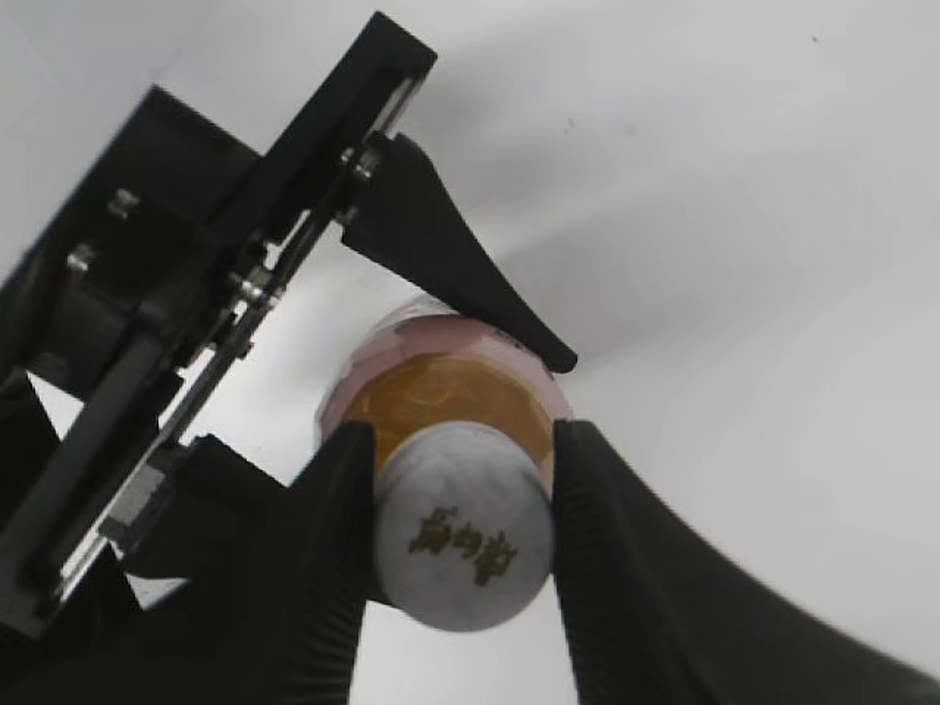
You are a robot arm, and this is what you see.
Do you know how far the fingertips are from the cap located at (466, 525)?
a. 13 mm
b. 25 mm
a
